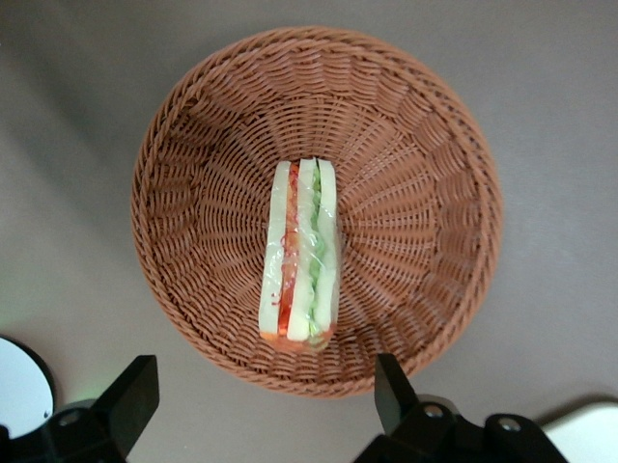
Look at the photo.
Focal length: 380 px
From the camera, how far is pixel <267, 58>, in cm?
Answer: 27 cm
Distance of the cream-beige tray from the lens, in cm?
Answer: cream-beige tray not found
Locate a sandwich and estimate the distance from the camera (cm).
Answer: <301, 253>, 25 cm
Point to the round reddish-brown wicker basket.
Answer: <193, 145>
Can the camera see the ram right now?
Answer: no
